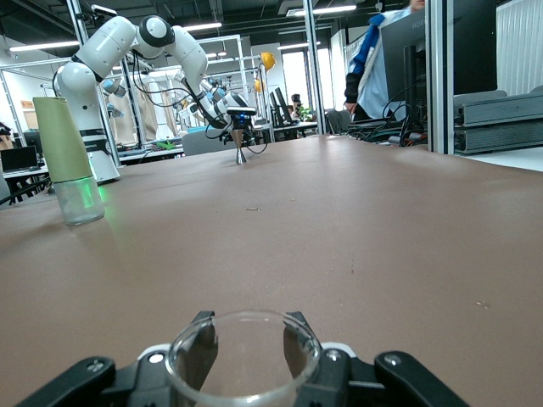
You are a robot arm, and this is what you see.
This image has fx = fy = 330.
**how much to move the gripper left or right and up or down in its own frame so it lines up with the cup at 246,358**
0.6 centimetres left and 3.9 centimetres down.

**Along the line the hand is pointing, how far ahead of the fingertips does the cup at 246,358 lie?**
Approximately 3.4 centimetres.

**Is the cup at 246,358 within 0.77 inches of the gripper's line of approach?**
Nope.

